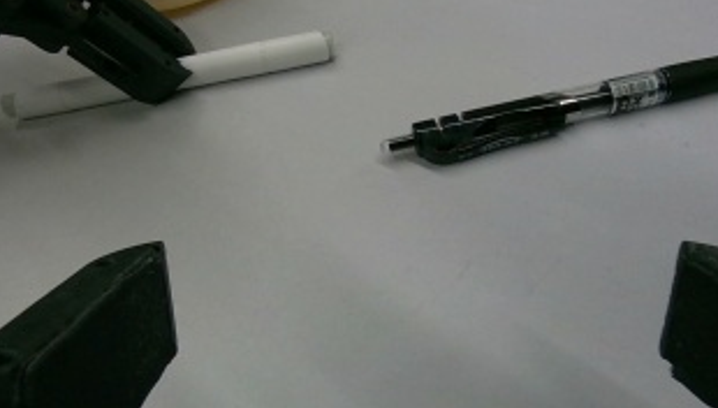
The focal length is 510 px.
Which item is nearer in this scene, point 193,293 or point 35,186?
point 193,293

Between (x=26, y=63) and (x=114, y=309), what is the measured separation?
242 mm

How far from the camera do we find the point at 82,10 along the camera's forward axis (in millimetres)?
184

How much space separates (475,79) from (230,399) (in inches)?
5.55

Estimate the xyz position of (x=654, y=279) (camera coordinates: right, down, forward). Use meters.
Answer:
(0.079, 0.020, 0.132)

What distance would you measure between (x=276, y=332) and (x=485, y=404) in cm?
5.9

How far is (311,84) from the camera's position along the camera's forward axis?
0.683 ft

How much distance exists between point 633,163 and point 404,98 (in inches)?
3.26

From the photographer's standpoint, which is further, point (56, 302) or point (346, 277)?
point (346, 277)

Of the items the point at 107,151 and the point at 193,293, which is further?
the point at 107,151

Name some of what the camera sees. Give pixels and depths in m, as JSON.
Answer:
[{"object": "white pen", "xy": [251, 61], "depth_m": 0.214}, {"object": "black pen", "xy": [598, 103], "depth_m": 0.166}]

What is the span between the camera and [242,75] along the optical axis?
0.217 m

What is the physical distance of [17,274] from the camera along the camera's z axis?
0.558ft

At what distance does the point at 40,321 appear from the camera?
66mm

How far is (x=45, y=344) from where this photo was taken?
0.200 feet

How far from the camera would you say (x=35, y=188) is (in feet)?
0.643

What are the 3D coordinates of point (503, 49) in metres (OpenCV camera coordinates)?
(0.058, -0.061, 0.202)

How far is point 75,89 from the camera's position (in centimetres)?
21.8
